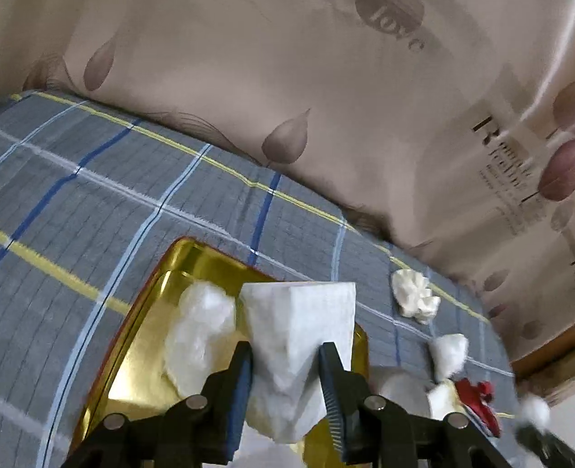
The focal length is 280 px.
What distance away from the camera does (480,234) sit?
39.5 centimetres

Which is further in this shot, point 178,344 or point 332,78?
point 332,78

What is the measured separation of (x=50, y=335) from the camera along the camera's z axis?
0.130 metres

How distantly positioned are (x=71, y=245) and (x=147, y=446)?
19.2 centimetres

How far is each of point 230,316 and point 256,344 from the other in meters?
0.054

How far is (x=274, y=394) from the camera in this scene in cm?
10.6

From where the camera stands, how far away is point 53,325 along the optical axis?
135 millimetres

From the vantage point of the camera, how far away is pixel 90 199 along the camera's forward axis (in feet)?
0.700

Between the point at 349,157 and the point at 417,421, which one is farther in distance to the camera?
the point at 349,157

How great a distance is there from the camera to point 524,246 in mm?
426

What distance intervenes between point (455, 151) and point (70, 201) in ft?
1.510

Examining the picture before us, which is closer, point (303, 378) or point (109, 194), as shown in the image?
point (303, 378)

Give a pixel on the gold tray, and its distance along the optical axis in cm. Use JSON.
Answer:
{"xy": [136, 370], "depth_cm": 15.0}

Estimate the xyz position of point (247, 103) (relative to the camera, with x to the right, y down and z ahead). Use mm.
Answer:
(-48, -162, 315)

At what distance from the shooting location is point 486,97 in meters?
0.270

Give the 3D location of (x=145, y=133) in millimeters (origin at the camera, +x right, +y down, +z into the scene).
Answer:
(-179, -135, 308)

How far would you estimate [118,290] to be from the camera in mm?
182

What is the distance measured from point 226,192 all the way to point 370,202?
20.9 centimetres

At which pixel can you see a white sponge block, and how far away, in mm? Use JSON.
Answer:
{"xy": [304, 324], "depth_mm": 118}
